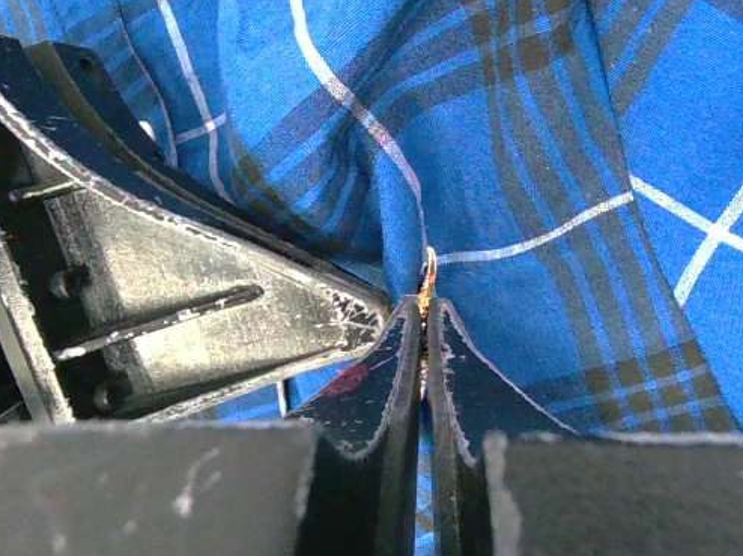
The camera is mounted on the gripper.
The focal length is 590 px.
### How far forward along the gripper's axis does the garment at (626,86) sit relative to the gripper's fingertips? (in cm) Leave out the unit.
3.9

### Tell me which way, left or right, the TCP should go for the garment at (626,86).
right

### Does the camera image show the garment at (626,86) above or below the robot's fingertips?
above

